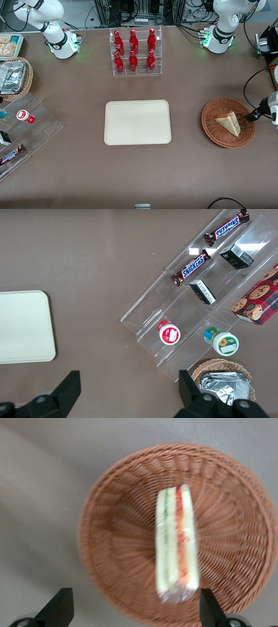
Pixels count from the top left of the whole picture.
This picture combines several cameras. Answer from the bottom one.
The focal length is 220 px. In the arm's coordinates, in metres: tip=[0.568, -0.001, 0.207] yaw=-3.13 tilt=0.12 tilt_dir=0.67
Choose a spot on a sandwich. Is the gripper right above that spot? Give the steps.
Sandwich: pixel (176, 545)
Going straight down, the gripper lands at: (156, 526)
Gap right in the image: about 0.031 m
Gap up in the image: about -0.002 m
Image right, in the arm's axes = (cos(yaw), sin(yaw)) = (cos(-3.13), sin(-3.13)) = (-1.000, -0.012)
Image up, in the arm's axes = (-sin(yaw), cos(yaw)) = (0.012, -1.000)
Move = gap right * image right + gap up * image up = 0.031 * (-1.000, -0.012) + (-0.002) * (0.012, -1.000) = (-0.031, 0.002) m
New position = tip + move = (0.568, -0.001) + (-0.031, 0.002) = (0.537, 0.001) m
Length of the move = sqrt((-0.031)^2 + 0.002^2) = 0.031 m
Lined up (within 0.02 m)? 0.031 >= 0.02, so no
